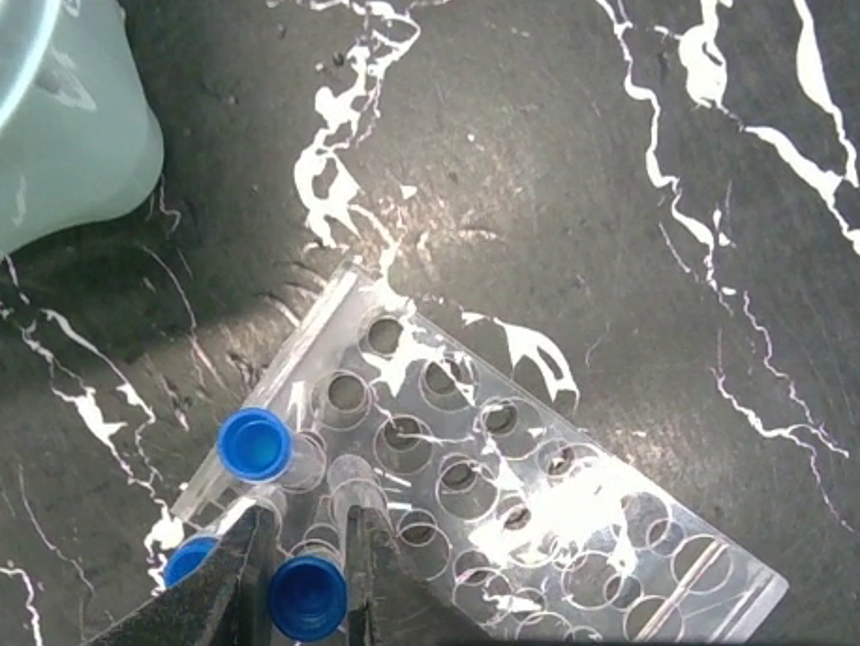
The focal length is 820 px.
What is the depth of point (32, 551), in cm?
24.0
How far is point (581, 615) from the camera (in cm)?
23.2
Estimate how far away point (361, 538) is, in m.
0.125
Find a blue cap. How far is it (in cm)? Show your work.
Location: (308, 583)
Edges: (307, 556), (307, 641)
Size in pixels = 641 - 556 = 85 px
Real size: about 1.4 cm
Depth = focal length * real size / size in pixels = 820 * 1.4 / 85 = 13.5 cm
